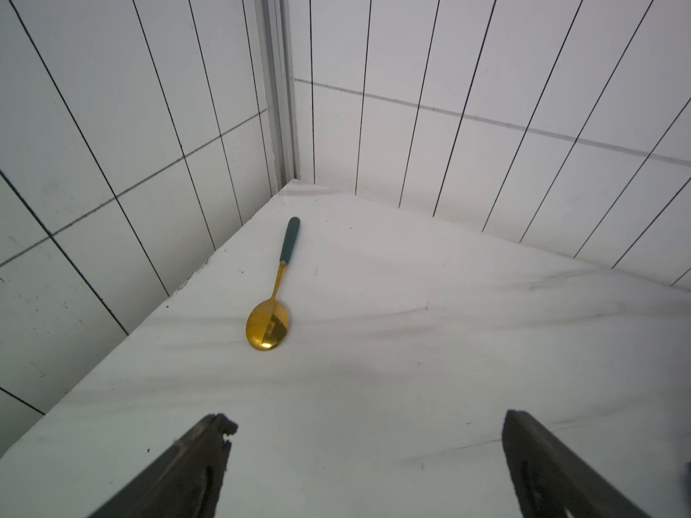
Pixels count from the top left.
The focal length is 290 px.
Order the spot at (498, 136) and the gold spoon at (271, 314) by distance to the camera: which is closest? The gold spoon at (271, 314)
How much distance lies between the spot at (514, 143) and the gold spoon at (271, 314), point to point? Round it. Roughly 0.36m
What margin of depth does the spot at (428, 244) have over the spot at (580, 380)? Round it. Roughly 0.11m
